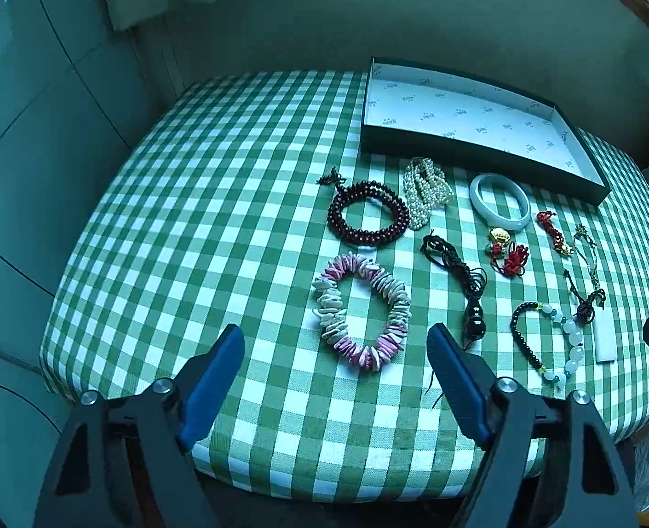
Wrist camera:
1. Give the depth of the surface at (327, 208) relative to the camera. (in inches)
About 9.5 in from the camera.
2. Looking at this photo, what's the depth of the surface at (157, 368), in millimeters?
178 mm, roughly.
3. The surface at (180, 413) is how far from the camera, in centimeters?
Around 6.7 cm.
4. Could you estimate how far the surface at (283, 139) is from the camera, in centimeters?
Looks like 29.2 cm.
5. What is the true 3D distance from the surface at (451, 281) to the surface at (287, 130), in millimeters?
They're about 239 mm apart.
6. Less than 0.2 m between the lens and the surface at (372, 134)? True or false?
False.
